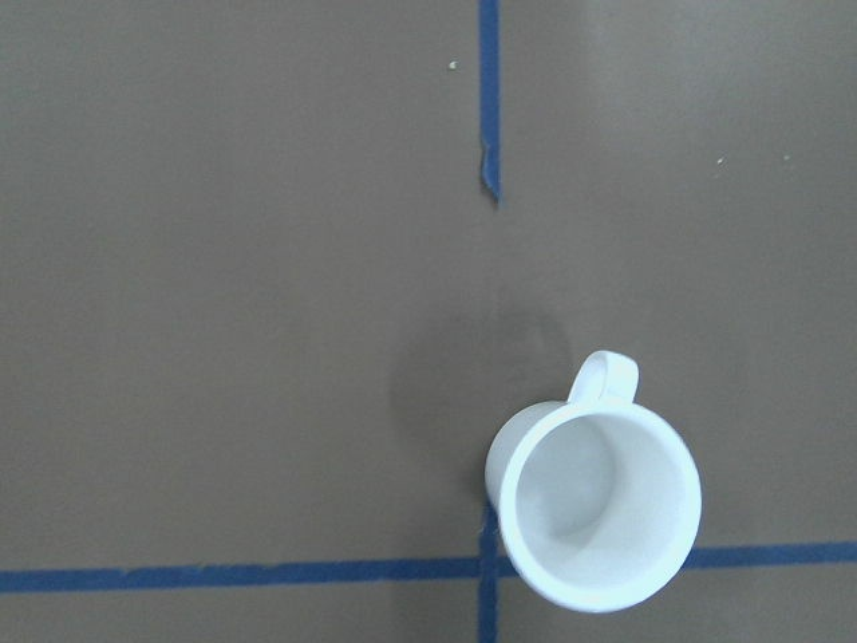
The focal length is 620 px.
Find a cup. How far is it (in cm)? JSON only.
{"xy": [593, 481], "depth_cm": 29.8}
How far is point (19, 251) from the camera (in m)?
0.305
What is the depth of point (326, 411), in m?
0.308
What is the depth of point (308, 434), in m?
0.308
